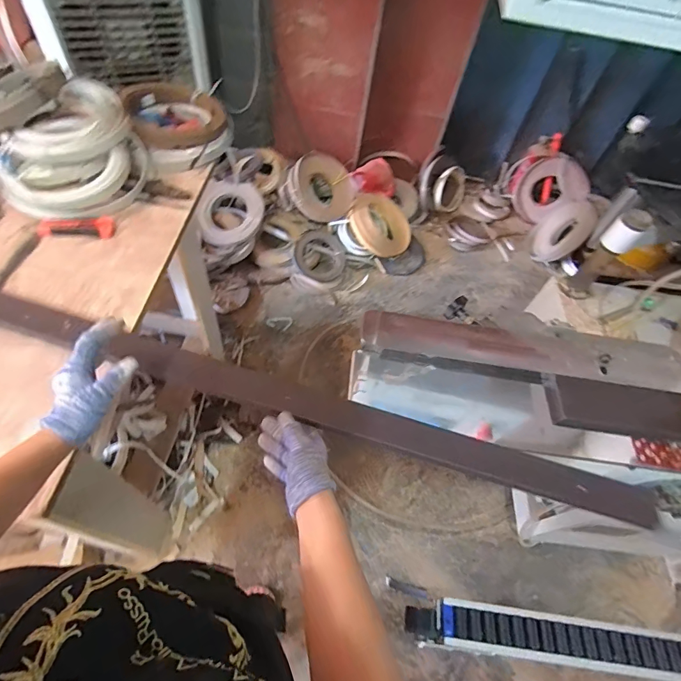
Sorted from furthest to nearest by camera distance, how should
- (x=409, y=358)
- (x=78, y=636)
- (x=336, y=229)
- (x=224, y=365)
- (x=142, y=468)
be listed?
(x=336, y=229) > (x=224, y=365) > (x=142, y=468) > (x=409, y=358) > (x=78, y=636)

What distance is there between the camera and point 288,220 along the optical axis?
1.704 meters

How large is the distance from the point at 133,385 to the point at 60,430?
845 millimetres

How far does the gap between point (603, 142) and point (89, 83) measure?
7.448 feet

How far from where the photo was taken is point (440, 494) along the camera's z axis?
124.6 centimetres

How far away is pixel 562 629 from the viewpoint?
463 mm

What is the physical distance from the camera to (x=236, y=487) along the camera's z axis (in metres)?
1.235

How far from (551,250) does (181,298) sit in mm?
1642

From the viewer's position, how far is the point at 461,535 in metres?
1.187

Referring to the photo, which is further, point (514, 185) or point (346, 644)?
point (514, 185)

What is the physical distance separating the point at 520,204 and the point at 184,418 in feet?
6.341

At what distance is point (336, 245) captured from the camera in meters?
1.701

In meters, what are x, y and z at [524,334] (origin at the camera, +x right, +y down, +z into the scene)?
(0.327, -0.011, 0.688)

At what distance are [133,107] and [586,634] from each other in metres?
1.200

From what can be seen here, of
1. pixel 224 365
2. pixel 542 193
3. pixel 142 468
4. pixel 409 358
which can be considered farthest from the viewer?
pixel 542 193

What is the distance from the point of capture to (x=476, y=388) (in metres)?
1.134

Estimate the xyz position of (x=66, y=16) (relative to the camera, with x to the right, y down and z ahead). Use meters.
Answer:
(-0.916, -1.085, 1.296)

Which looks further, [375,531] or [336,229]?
[336,229]

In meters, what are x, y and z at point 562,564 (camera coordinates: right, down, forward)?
(0.641, 0.646, 1.118)

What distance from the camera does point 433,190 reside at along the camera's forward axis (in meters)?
1.942

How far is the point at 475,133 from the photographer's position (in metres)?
1.842

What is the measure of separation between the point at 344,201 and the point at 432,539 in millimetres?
1421

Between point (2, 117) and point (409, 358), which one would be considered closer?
point (409, 358)
